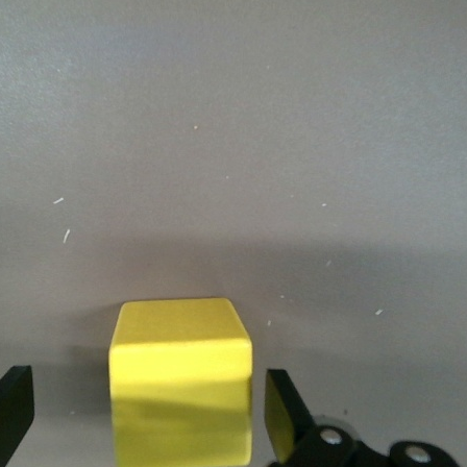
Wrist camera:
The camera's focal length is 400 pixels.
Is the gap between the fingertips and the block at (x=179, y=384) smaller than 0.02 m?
No
